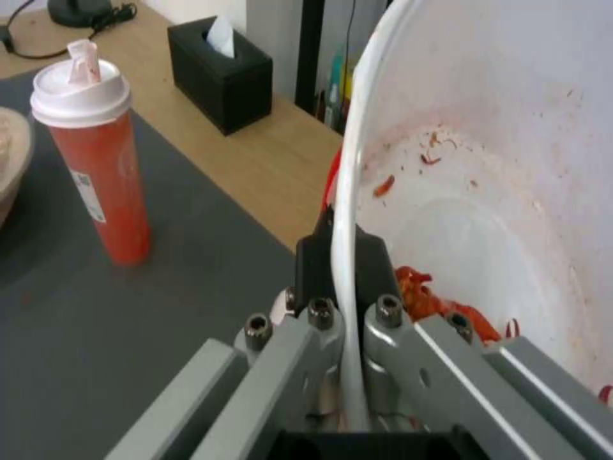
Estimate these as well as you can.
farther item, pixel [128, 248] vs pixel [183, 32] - Pixel [183, 32].
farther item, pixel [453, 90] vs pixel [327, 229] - Pixel [453, 90].
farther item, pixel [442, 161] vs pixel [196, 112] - Pixel [196, 112].
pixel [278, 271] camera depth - 461 mm.
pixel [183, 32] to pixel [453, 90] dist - 628 mm.
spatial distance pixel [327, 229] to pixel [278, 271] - 340 mm.
